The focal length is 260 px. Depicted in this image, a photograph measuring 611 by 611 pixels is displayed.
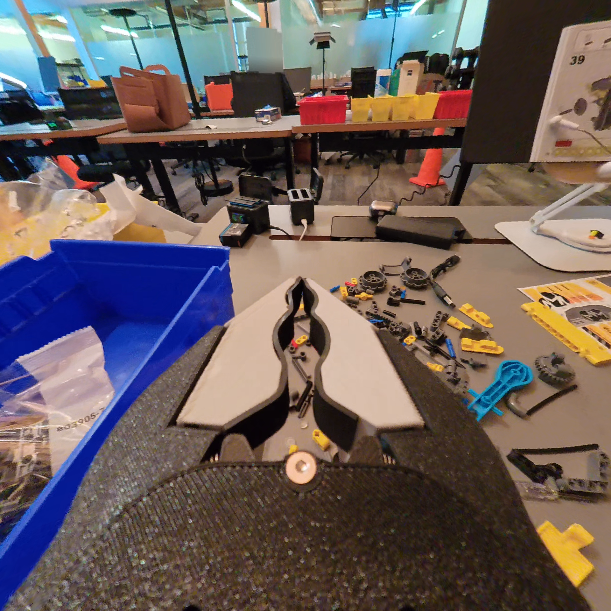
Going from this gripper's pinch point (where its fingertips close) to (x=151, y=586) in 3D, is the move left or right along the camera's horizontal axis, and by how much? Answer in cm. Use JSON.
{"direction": "left", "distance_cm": 2.3}

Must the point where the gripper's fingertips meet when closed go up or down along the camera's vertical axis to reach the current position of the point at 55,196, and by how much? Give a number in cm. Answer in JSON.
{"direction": "up", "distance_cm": 15.6}

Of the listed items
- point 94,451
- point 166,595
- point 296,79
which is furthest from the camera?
point 296,79

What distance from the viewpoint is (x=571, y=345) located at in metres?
0.270

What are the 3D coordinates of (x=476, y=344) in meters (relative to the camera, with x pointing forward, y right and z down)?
(0.272, 0.182, 0.042)

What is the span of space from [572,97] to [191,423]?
46.5 centimetres

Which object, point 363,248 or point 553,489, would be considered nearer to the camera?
point 553,489

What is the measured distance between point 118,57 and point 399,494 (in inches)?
279.93

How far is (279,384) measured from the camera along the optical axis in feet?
0.243

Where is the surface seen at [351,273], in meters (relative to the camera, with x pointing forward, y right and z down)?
(0.394, 0.071, -0.049)

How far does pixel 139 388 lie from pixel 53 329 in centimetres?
22.6

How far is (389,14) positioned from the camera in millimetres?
4424

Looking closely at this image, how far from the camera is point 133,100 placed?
1506 millimetres

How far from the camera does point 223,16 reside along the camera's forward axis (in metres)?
4.478

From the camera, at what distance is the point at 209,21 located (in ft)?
14.515

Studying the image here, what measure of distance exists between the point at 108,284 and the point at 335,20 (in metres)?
6.837

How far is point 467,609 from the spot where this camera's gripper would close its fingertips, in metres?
0.132

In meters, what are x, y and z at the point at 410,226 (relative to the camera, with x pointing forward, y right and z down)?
(0.458, 0.188, -0.142)

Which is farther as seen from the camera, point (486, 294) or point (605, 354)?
point (486, 294)

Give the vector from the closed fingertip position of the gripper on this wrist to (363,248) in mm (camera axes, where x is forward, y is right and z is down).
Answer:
(297, 102, -86)

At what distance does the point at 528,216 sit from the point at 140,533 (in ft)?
2.311

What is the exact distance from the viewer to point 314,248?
1.499 ft

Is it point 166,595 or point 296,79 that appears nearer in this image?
point 166,595

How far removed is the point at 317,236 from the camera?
1.618ft

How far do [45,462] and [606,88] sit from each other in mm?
603

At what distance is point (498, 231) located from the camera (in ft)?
1.550

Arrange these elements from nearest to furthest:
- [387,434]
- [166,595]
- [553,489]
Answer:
[166,595] → [387,434] → [553,489]
